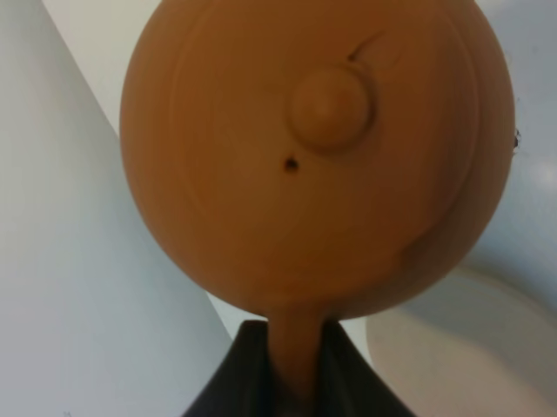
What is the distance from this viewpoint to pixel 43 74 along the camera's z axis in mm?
395

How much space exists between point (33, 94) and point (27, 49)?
3.5 cm

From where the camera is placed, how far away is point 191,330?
1.429 feet

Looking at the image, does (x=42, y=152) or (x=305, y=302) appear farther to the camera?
(x=42, y=152)

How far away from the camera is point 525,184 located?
0.629 feet

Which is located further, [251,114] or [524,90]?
[524,90]

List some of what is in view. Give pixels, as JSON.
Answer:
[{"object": "knobbed lid", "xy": [330, 108]}]

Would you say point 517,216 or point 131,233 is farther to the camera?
point 131,233

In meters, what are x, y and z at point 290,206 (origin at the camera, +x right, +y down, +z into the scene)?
(0.002, 0.000, 0.092)

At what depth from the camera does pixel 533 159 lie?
0.610ft

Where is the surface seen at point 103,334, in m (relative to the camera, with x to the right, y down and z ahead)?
(-0.129, 0.097, 0.396)

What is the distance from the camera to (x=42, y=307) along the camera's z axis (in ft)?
1.223

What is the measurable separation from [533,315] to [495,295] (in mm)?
15

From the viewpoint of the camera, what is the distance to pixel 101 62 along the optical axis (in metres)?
0.394

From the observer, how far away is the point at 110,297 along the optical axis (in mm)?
402

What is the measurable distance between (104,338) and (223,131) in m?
0.345

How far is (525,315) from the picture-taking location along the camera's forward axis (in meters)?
0.206
